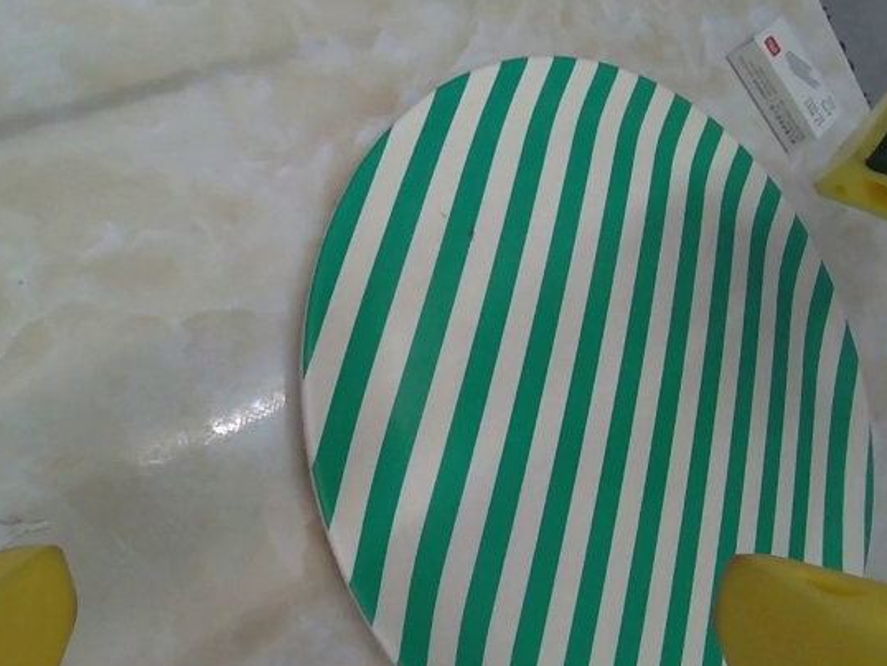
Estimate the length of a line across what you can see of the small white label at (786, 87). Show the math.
Real size ≈ 5.6 cm
Edge pixels: (753, 36), (818, 138)
Size in pixels = √((818 − 753)² + (138 − 36)²) = 121 px
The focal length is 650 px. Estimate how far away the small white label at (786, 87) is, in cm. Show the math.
Distance = focal length × real size / size in pixels = 650 × 5.6 / 121 = 30.1 cm
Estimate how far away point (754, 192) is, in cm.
28.3
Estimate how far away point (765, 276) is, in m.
0.28
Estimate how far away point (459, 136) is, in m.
0.22
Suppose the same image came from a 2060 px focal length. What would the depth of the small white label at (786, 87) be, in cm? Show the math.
Distance = focal length × real size / size in pixels = 2060 × 5.6 / 121 = 95.3 cm
